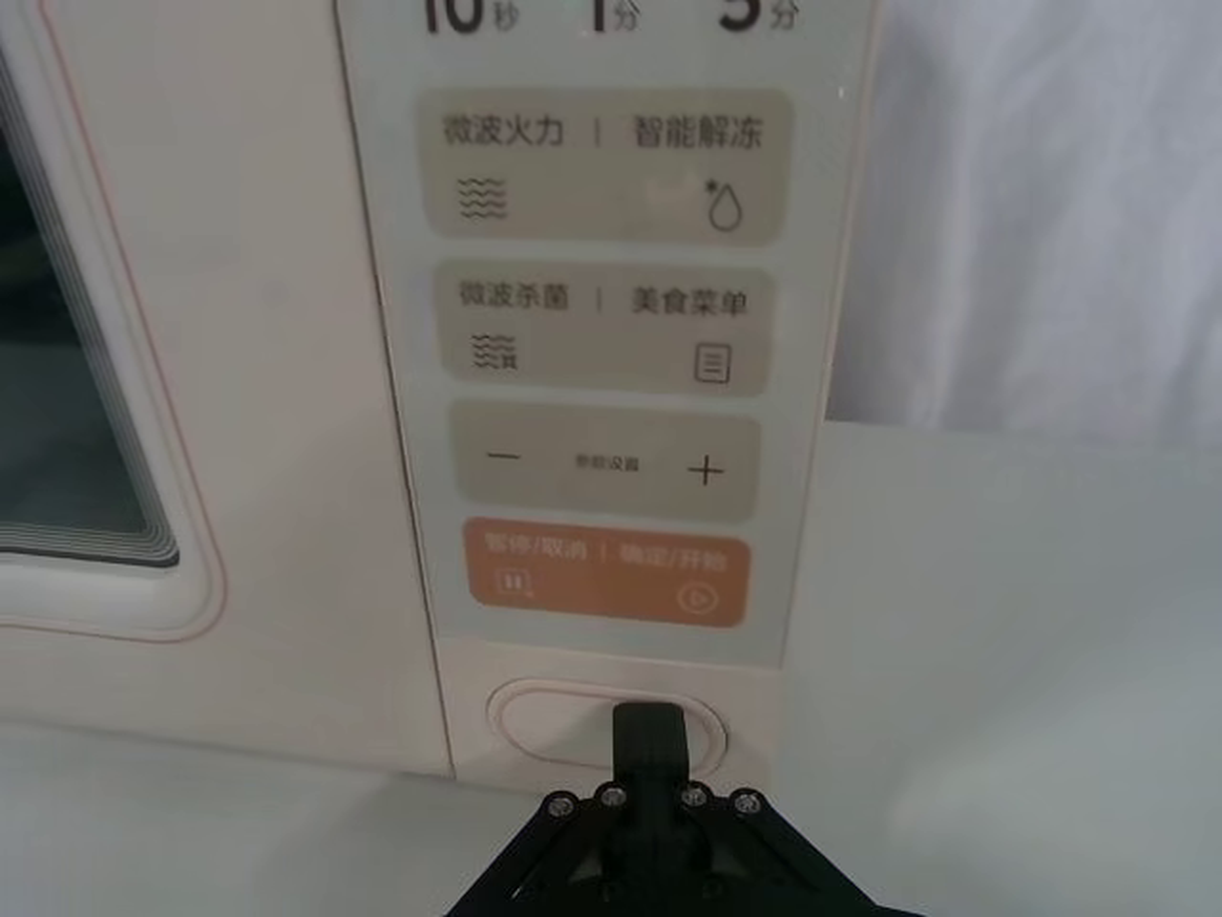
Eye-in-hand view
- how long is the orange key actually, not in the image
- 5.8 centimeters
